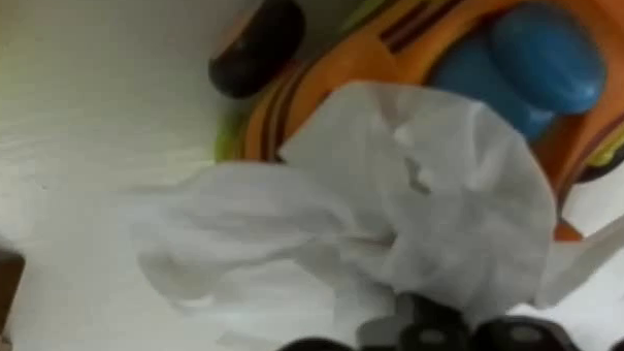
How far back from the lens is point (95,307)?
23.6 centimeters
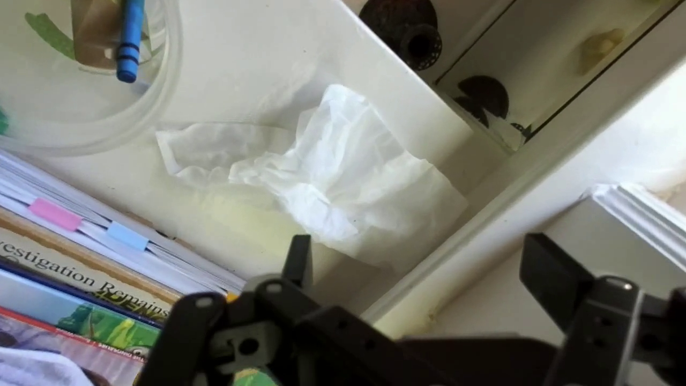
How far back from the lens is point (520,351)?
9.1 centimeters
